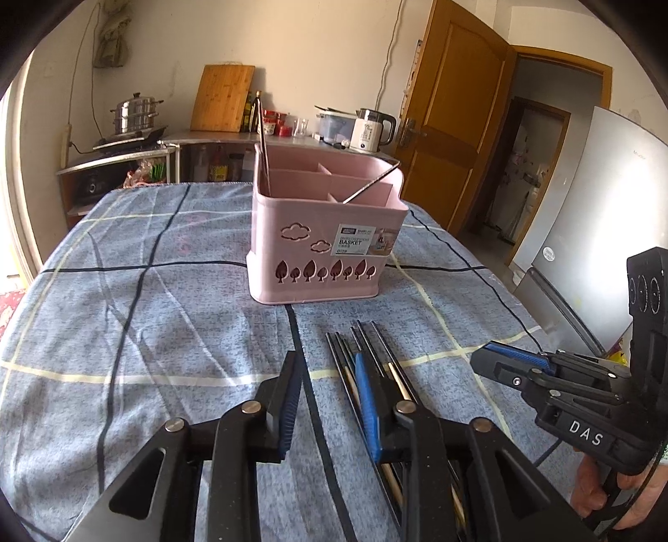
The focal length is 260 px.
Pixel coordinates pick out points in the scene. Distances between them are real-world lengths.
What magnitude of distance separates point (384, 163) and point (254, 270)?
0.193m

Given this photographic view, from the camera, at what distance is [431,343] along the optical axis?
0.253 metres

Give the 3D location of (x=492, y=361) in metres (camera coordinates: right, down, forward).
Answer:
(0.105, 0.045, 0.139)

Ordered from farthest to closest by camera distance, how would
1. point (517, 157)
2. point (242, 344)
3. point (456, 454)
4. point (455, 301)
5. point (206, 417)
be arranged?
point (517, 157) > point (455, 301) > point (242, 344) > point (206, 417) > point (456, 454)

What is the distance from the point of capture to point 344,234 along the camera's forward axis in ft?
0.762

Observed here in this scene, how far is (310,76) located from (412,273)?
1.529 meters

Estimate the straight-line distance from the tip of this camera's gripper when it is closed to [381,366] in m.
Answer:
0.103

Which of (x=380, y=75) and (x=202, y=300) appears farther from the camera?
(x=380, y=75)

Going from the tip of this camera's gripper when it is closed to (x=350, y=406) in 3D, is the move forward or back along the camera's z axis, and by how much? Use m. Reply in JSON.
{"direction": "forward", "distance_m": 0.054}

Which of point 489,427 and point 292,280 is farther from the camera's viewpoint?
point 292,280

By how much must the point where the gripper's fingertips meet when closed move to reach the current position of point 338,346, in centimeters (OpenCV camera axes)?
(0.7, 1.4, 9.8)

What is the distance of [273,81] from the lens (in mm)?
1120

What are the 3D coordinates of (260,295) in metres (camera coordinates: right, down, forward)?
(-0.071, 0.004, 0.252)

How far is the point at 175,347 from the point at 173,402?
5.1cm

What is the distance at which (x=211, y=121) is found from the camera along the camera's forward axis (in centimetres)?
112.4

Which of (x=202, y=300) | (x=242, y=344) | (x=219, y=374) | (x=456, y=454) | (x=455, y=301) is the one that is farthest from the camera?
(x=455, y=301)

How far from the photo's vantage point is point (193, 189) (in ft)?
1.438

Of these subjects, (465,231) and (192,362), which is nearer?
(192,362)

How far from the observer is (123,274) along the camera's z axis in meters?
0.228

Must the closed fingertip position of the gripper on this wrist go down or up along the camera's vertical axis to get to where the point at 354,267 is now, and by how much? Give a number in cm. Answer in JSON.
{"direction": "up", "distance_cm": 6.1}

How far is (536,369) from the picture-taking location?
0.111 metres

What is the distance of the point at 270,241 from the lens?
0.705 ft

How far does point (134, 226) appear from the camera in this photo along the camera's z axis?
0.999 ft

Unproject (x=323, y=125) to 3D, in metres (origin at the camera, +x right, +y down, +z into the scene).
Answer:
(-0.045, -0.971, 1.268)

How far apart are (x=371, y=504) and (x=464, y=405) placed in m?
0.125

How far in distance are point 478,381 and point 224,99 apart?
164.5cm

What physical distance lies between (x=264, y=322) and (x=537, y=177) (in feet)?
14.196
